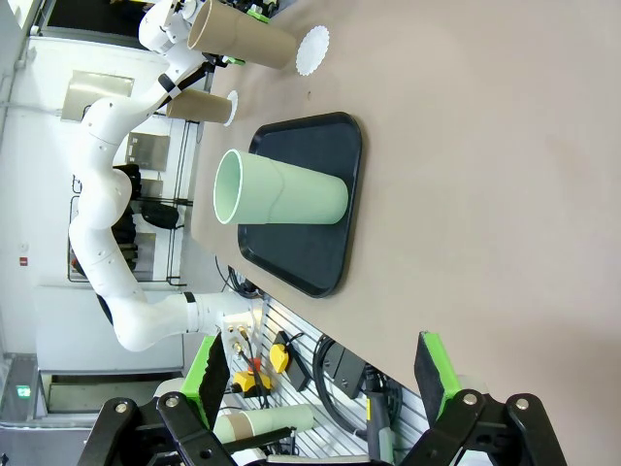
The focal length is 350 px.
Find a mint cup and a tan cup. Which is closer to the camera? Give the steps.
Mint cup: at (259, 189), depth ≈ 37.7 cm
Tan cup: at (223, 31), depth ≈ 46.8 cm
Compare the depths: 37.7 < 46.8
Answer: mint cup
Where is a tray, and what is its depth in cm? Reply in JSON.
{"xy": [305, 254], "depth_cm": 54.5}
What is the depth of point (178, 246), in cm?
424.5
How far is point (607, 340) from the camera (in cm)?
19.8
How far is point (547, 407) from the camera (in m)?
0.234
